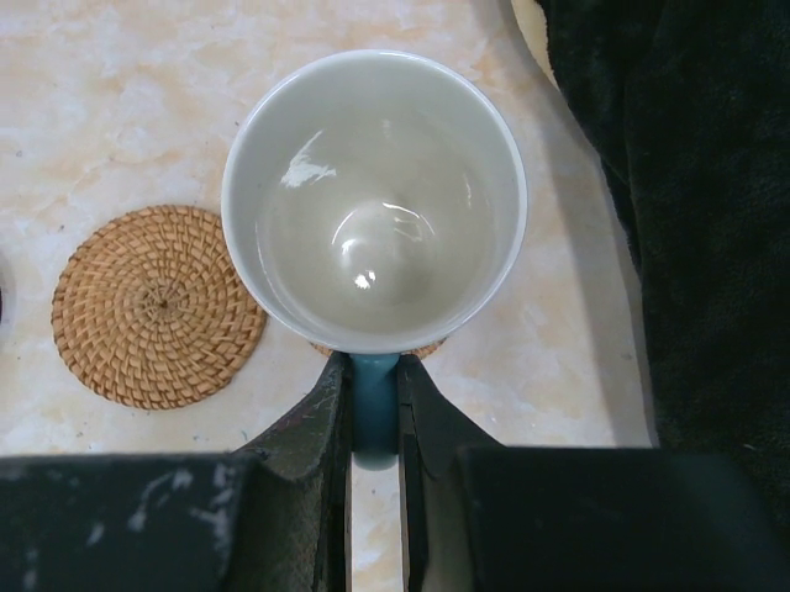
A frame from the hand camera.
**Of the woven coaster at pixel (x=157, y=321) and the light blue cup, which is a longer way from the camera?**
woven coaster

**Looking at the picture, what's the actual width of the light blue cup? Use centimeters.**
7.7

